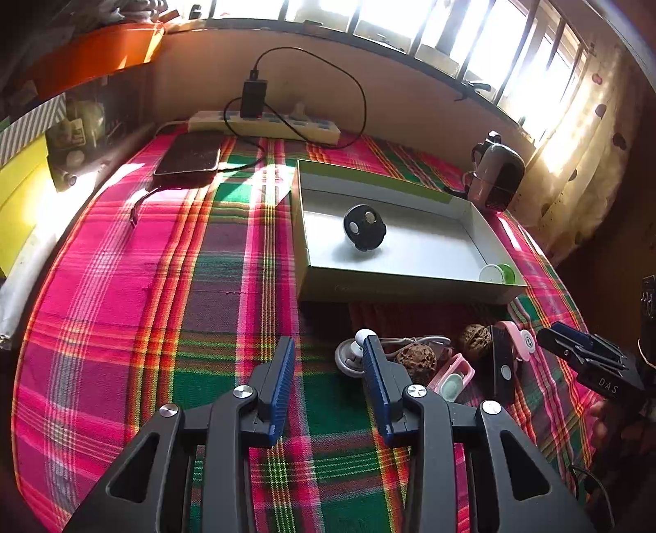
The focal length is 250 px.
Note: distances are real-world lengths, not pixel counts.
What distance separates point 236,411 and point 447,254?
25.9cm

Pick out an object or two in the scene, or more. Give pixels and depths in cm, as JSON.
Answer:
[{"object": "white power strip", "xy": [267, 125], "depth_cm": 34.0}, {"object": "dark phone", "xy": [189, 155], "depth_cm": 24.4}, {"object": "black charger", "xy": [253, 99], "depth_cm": 31.7}]

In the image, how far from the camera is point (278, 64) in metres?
0.35

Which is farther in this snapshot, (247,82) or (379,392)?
(247,82)

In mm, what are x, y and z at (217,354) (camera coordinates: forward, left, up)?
(133, 65, -44)

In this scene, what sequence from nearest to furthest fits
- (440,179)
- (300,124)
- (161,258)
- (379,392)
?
(379,392) < (161,258) < (300,124) < (440,179)

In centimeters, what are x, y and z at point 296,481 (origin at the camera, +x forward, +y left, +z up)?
(9.8, 1.6, -10.4)

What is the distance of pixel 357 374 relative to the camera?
0.441 feet

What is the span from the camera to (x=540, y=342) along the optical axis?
20.8cm

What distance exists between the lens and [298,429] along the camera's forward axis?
118mm

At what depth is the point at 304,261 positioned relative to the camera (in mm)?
152

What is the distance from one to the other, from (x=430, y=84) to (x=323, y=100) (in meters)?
0.24

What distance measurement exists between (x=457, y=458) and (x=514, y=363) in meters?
0.11

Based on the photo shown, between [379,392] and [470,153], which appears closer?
[379,392]

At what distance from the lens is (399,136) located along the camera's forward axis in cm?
50.6

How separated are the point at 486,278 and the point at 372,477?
21.5 centimetres

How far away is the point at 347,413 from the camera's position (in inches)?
5.13

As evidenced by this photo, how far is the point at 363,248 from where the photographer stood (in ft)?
0.70
